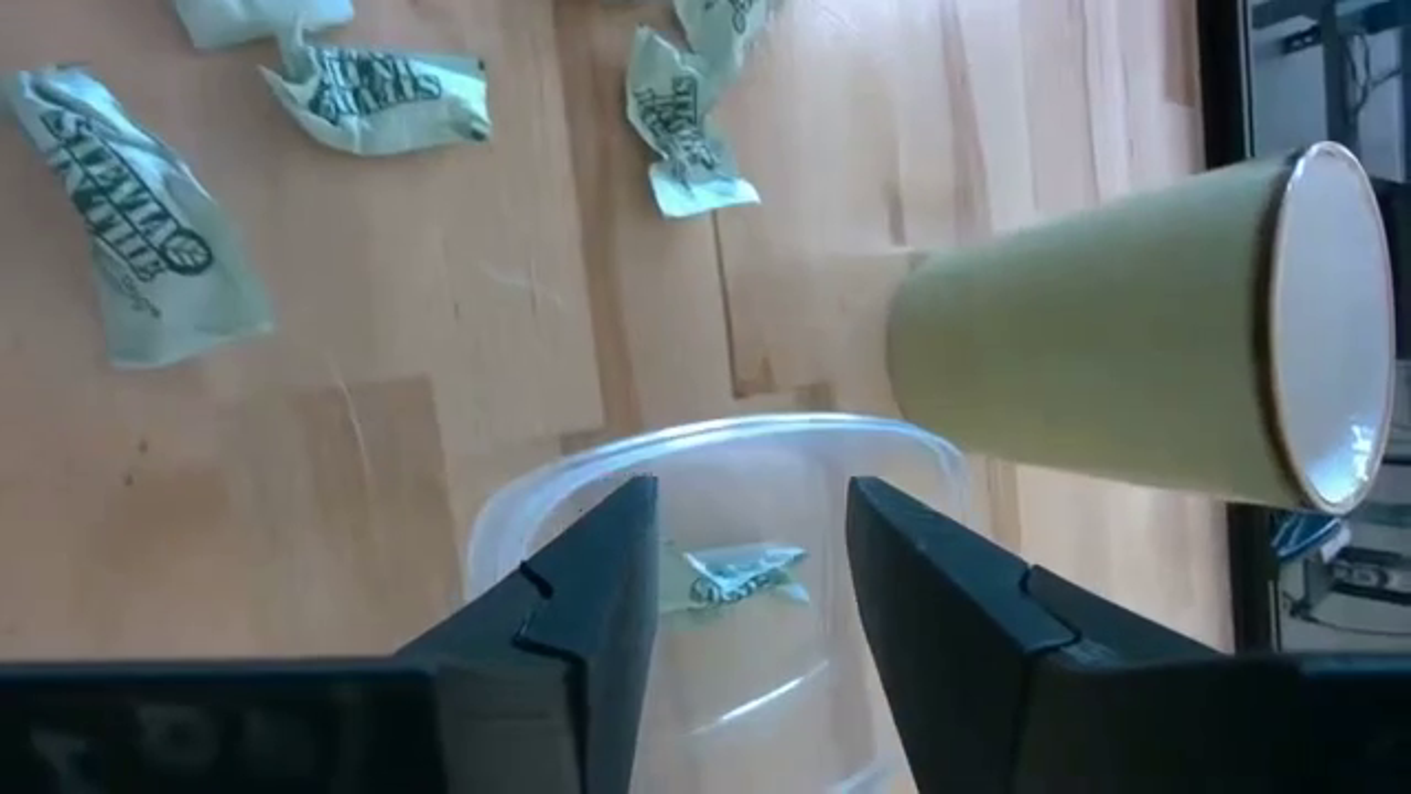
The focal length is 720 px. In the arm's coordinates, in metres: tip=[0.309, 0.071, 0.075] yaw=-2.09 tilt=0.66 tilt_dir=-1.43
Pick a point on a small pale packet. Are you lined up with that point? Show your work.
Small pale packet: pixel (673, 89)
Going straight down, the gripper lands at: (562, 474)
Error right in the picture ≈ 0.028 m
Error up in the picture ≈ 0.104 m
Picture right, in the arm's axes = (cos(yaw), sin(yaw)) = (cos(-2.09), sin(-2.09)) = (-0.496, -0.868)
Picture up, in the arm's axes = (-sin(yaw), cos(yaw)) = (0.868, -0.496)
Move = error right × picture right + error up × picture up = 0.028 × (-0.496, -0.868) + 0.104 × (0.868, -0.496) = (0.076, -0.076) m
New position = tip + move = (0.309, 0.071) + (0.076, -0.076) = (0.385, -0.005) m
Length of the move = √(0.076² + (-0.076)²) = 0.107 m
Lined up (within 0.02 m)? 0.107 ≥ 0.02, so no
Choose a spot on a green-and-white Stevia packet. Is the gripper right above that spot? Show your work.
Green-and-white Stevia packet: pixel (184, 298)
Going straight down, the gripper lands at: (562, 474)
Error right in the picture ≈ -0.080 m
Error up in the picture ≈ 0.036 m
Picture right, in the arm's axes = (cos(yaw), sin(yaw)) = (cos(-2.09), sin(-2.09)) = (-0.496, -0.868)
Picture up, in the arm's axes = (-sin(yaw), cos(yaw)) = (0.868, -0.496)
Move = error right × picture right + error up × picture up = -0.080 × (-0.496, -0.868) + 0.036 × (0.868, -0.496) = (0.071, 0.052) m
New position = tip + move = (0.309, 0.071) + (0.071, 0.052) = (0.380, 0.123) m
Length of the move = √(0.071² + 0.052²) = 0.088 m
Lined up (within 0.02 m)? 0.088 ≥ 0.02, so no
